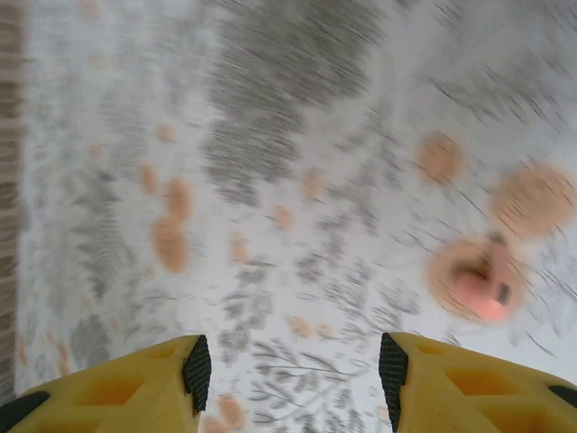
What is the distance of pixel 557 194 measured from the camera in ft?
0.431

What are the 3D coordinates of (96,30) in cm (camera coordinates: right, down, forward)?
(-15.9, -15.1, 28.3)

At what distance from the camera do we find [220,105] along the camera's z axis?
0.221m

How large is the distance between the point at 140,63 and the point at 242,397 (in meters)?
0.262

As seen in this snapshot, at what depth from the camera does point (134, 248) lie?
31.5 cm

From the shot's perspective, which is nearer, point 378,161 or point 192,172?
point 378,161

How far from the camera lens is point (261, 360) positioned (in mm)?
246

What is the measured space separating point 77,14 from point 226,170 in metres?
0.208

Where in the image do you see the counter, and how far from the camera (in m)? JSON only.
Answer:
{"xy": [297, 180], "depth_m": 0.198}

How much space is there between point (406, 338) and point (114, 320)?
0.363 metres

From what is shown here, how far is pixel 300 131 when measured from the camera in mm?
191

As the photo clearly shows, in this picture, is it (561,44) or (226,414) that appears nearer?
(561,44)

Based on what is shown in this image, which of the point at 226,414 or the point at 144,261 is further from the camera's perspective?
the point at 144,261

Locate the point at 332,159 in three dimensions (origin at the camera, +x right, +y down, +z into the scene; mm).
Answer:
(21, -30, 183)

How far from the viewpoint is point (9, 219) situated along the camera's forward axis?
0.503 metres

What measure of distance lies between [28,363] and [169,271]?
499 millimetres

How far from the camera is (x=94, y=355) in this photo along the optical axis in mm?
420

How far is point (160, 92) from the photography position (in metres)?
0.252
